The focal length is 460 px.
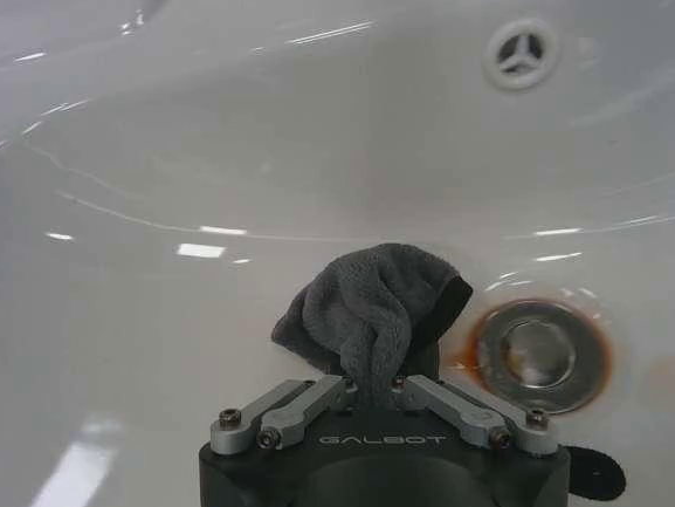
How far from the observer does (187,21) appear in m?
0.228

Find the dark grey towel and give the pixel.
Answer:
(369, 310)

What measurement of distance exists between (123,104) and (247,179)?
7.4cm

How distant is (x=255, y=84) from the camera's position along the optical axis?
221 mm

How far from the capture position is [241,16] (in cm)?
21.8

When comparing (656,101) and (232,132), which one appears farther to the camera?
(232,132)

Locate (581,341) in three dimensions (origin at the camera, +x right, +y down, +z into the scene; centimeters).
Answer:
(11.4, 4.1, 20.9)

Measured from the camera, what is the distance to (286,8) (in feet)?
0.690

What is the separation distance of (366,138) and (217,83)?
0.078 metres

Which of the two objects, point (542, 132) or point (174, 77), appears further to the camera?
point (174, 77)

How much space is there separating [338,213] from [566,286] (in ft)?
0.397

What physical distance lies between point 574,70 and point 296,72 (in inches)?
4.72

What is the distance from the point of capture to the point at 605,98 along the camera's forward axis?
190mm

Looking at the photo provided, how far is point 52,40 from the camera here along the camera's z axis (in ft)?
0.851

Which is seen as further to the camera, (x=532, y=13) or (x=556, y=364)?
(x=556, y=364)

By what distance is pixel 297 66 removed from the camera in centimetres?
21.2

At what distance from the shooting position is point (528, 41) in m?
0.186

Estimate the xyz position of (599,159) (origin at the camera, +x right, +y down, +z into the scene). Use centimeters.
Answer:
(11.8, -4.2, 20.4)
